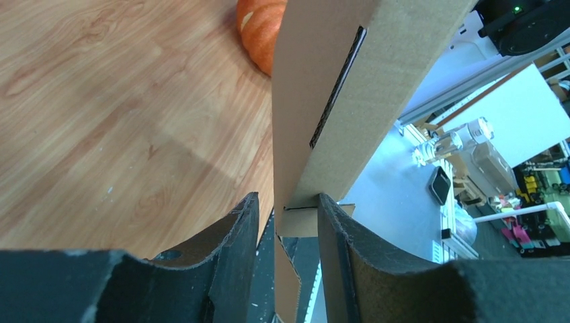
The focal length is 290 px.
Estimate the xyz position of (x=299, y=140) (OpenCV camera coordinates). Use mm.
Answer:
(5, -13, 153)

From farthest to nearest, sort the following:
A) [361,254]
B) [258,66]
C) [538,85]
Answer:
1. [538,85]
2. [258,66]
3. [361,254]

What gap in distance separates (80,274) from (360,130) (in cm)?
11.4

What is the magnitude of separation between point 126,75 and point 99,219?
0.210m

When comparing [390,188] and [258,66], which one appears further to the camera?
[390,188]

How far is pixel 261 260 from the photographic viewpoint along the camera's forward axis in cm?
43.9

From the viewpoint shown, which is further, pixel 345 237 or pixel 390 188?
pixel 390 188

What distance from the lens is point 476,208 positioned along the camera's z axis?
8.125 feet

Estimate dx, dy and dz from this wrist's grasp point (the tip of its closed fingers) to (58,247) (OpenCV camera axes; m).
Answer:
(-0.242, 0.070, 0.152)

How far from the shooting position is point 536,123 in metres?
2.162

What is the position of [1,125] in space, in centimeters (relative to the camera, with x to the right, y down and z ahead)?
(-31.0, -4.2, 30.9)

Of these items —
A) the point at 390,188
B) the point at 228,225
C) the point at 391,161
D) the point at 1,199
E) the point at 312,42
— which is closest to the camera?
the point at 228,225

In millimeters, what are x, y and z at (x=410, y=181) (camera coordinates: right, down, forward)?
(336, 48, 811)

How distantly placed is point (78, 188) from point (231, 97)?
0.915ft

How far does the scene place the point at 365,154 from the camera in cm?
13.8

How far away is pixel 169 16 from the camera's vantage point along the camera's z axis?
505 millimetres

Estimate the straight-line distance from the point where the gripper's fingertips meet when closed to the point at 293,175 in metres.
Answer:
0.013

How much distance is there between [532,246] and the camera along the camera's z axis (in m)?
3.570

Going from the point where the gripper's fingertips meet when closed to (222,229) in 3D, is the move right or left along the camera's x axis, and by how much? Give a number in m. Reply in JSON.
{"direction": "left", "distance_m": 0.020}

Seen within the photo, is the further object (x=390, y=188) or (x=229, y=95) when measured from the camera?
(x=390, y=188)

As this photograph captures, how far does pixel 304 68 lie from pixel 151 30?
0.420 metres

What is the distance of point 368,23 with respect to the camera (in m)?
0.097

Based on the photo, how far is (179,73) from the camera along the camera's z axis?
1.561ft

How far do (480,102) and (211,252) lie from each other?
2646mm

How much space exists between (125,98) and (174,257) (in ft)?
1.334

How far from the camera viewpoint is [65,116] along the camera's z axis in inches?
13.75

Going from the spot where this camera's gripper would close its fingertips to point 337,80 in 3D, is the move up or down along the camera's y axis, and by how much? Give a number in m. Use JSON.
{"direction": "up", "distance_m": 0.050}
